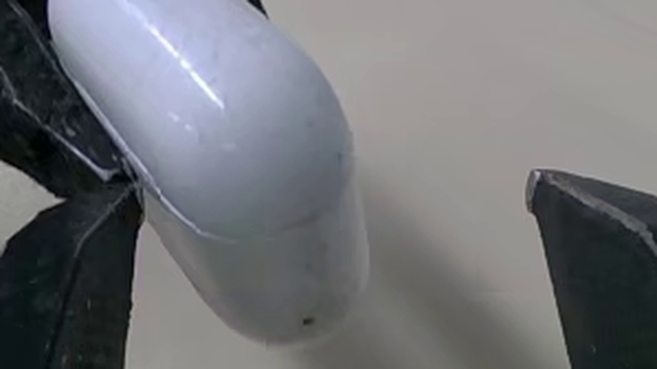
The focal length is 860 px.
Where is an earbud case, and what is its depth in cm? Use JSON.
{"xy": [203, 130], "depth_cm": 8.5}
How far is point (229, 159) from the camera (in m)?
0.084
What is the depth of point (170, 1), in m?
0.095
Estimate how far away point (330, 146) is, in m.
0.087
